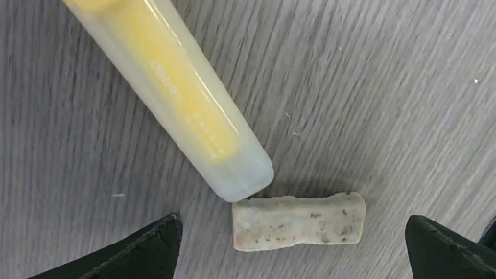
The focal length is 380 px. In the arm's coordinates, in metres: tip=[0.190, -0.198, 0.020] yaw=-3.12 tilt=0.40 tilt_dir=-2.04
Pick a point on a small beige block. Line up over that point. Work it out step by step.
Small beige block: at (299, 221)
Going straight down, the gripper lands at: (296, 219)
Gap right in the image ≈ 0.001 m
Gap up in the image ≈ -0.001 m
Image right, in the arm's axes = (cos(yaw), sin(yaw)) = (cos(-3.12), sin(-3.12)) = (-1.000, -0.022)
Image up, in the arm's axes = (-sin(yaw), cos(yaw)) = (0.022, -1.000)
Move = gap right · image right + gap up · image up = 0.001 · (-1.000, -0.022) + (-0.001) · (0.022, -1.000) = (-0.001, 0.001) m
New position = tip + move = (0.190, -0.198) + (-0.001, 0.001) = (0.189, -0.197) m
Length of the move = √((-0.001)² + 0.001²) = 0.001 m
Lined up to begin with (within 0.02 m)? 0.001 < 0.02, so yes
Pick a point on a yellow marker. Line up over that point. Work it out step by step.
Yellow marker: at (161, 57)
Going straight down, the gripper lands at: (296, 219)
Gap right in the image ≈ -0.039 m
Gap up in the image ≈ 0.066 m
Image right, in the arm's axes = (cos(yaw), sin(yaw)) = (cos(-3.12), sin(-3.12)) = (-1.000, -0.022)
Image up, in the arm's axes = (-sin(yaw), cos(yaw)) = (0.022, -1.000)
Move = gap right · image right + gap up · image up = -0.039 · (-1.000, -0.022) + 0.066 · (0.022, -1.000) = (0.040, -0.065) m
New position = tip + move = (0.190, -0.198) + (0.040, -0.065) = (0.230, -0.263) m
Length of the move = √(0.040² + (-0.065)²) = 0.076 m
Lined up to begin with (within 0.02 m)? 0.076 ≥ 0.02, so no
